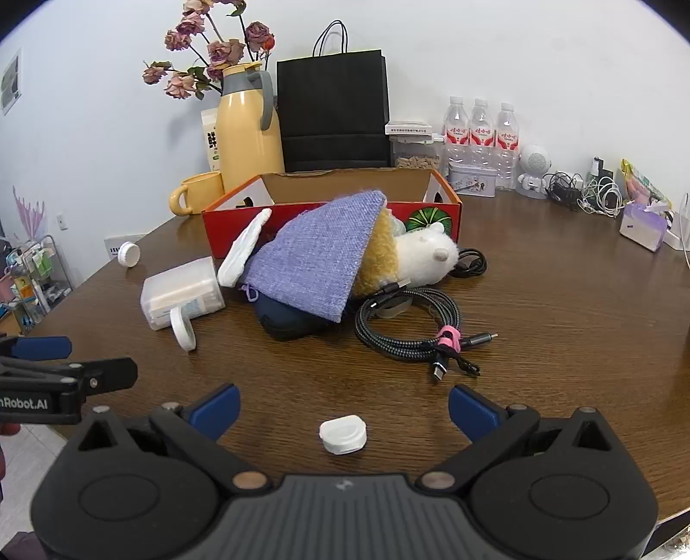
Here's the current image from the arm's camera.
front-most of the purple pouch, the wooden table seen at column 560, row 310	the purple pouch
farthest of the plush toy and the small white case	the plush toy
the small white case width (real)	1 in
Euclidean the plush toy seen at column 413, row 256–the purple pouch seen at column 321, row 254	4 in
